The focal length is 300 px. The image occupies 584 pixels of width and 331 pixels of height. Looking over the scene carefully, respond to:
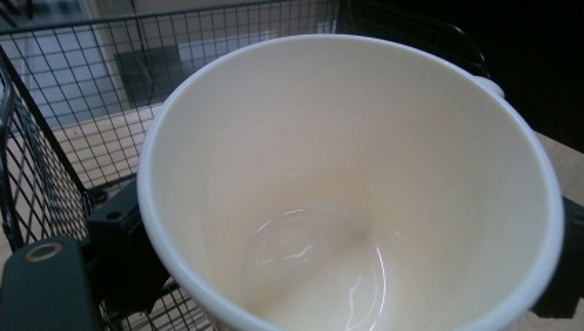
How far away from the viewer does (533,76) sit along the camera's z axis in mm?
454

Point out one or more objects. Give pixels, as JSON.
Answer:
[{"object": "empty mug", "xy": [358, 186]}, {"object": "basket mesh", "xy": [76, 104]}]

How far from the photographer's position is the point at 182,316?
0.222 meters

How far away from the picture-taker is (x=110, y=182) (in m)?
0.317

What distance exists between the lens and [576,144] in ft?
1.408

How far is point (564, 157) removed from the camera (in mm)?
416

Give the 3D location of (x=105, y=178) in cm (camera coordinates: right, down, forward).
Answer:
(-21.0, 1.4, 33.4)

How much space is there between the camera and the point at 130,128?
0.406 meters

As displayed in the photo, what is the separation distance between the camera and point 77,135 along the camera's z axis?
38.7cm

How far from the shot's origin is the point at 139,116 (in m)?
0.429
